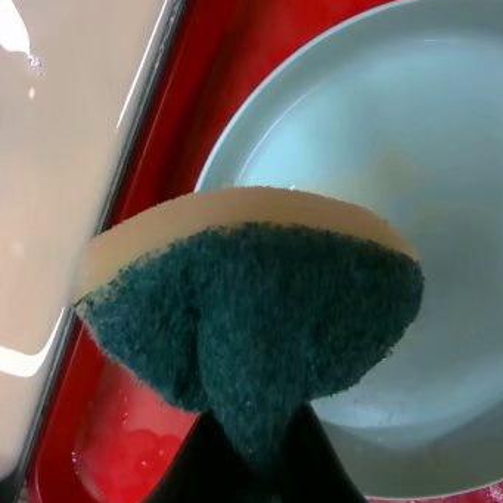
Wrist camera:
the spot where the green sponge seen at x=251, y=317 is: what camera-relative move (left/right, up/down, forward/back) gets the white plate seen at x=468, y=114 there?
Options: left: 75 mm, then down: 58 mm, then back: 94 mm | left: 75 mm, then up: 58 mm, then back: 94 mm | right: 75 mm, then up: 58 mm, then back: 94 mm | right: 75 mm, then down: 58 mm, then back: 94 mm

left: 75 mm, then down: 58 mm, then back: 94 mm

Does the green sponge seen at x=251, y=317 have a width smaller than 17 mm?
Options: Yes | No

No

